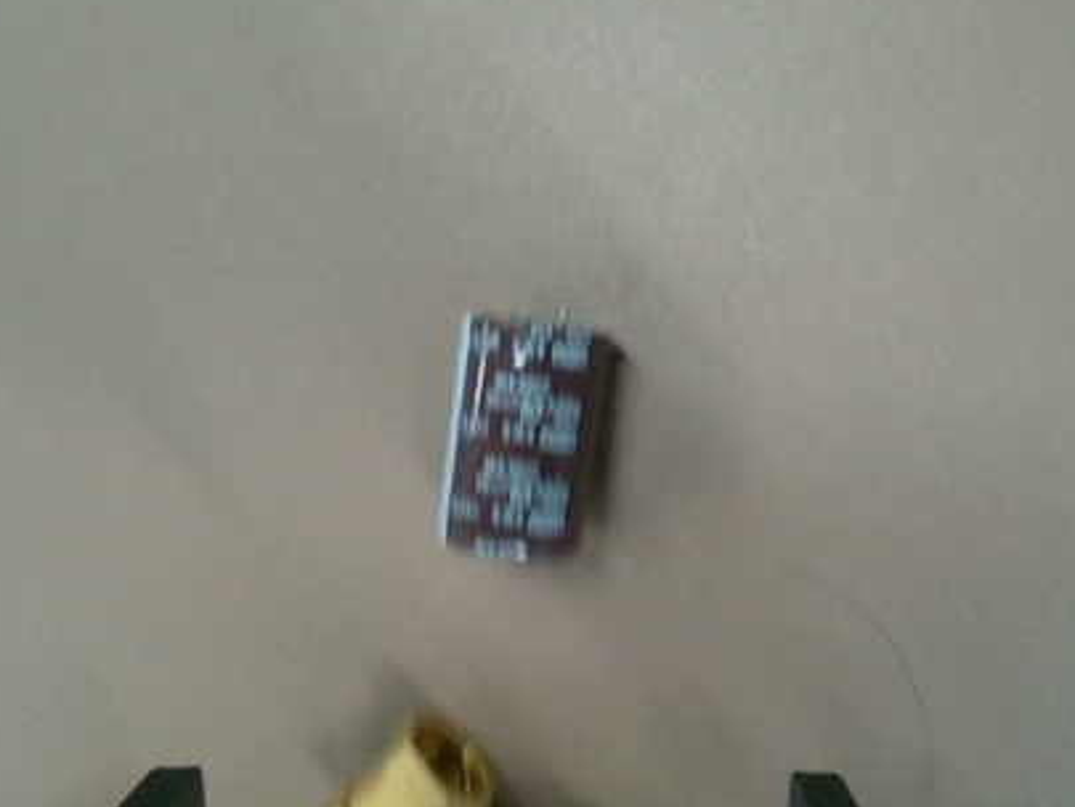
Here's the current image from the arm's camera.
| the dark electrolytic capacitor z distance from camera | 197 mm |
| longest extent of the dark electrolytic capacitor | 47 mm |
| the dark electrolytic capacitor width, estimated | 29 mm |
